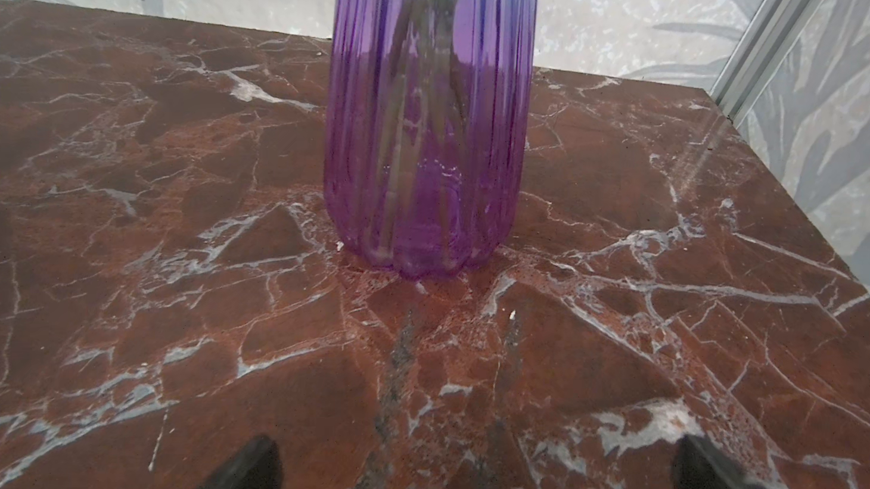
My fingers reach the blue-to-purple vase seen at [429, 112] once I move 1in left, 2in up and 4in forward.
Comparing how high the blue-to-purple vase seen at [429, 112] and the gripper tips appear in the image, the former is higher.
